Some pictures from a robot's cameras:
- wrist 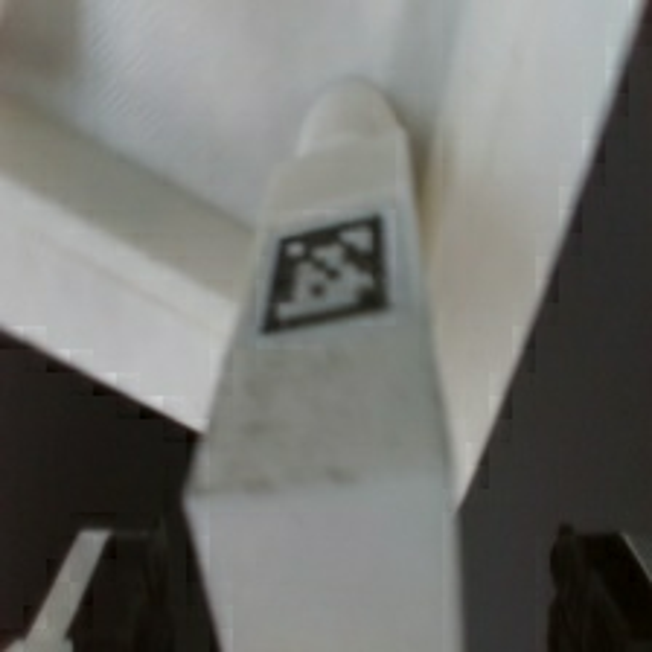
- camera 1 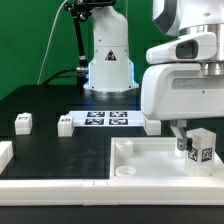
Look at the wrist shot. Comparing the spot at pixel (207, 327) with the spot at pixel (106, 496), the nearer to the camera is the spot at pixel (207, 327).
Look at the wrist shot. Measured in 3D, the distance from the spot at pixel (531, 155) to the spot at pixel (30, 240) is 120 millimeters.
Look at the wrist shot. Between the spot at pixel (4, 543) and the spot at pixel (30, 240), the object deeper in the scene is the spot at pixel (4, 543).
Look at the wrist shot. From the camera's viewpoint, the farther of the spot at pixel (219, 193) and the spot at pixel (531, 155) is the spot at pixel (219, 193).
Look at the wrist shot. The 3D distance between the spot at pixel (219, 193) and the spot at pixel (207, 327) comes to 26 millimeters.
